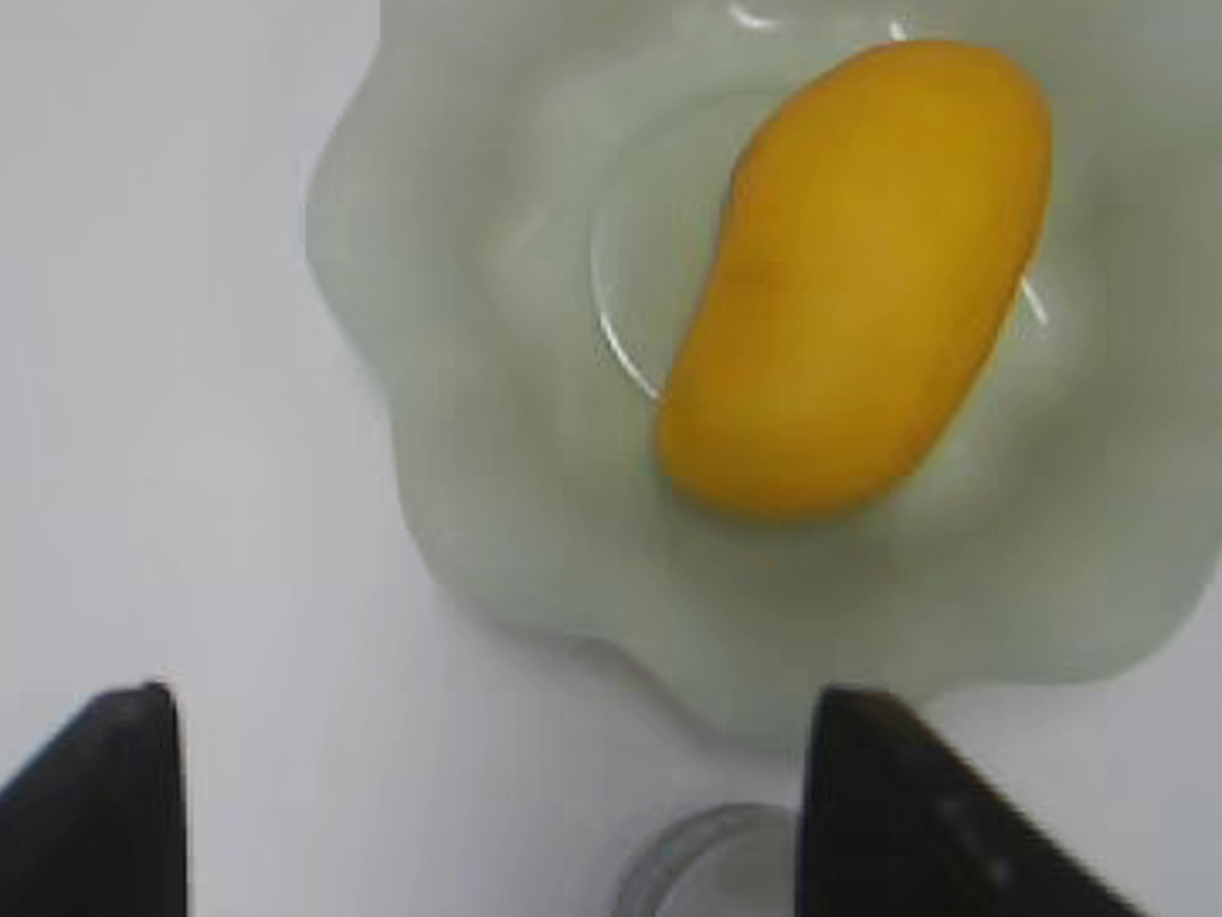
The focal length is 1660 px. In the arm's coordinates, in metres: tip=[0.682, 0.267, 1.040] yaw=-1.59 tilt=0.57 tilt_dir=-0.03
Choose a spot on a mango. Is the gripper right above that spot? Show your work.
Mango: pixel (880, 219)
Spot straight below the gripper: (457, 757)
Gap right in the picture ≈ 0.083 m
Gap up in the picture ≈ 0.109 m
Picture right, in the arm's axes = (cos(yaw), sin(yaw)) = (cos(-1.59), sin(-1.59)) = (-0.019, -1.000)
Picture up, in the arm's axes = (-sin(yaw), cos(yaw)) = (1.000, -0.019)
Move = gap right × picture right + gap up × picture up = 0.083 × (-0.019, -1.000) + 0.109 × (1.000, -0.019) = (0.107, -0.085) m
Target = tip + move = (0.682, 0.267) + (0.107, -0.085) = (0.789, 0.182) m
Distance to move = √(0.107² + (-0.085)²) = 0.137 m
Lined up (within 0.02 m)? 0.137 ≥ 0.02, so no
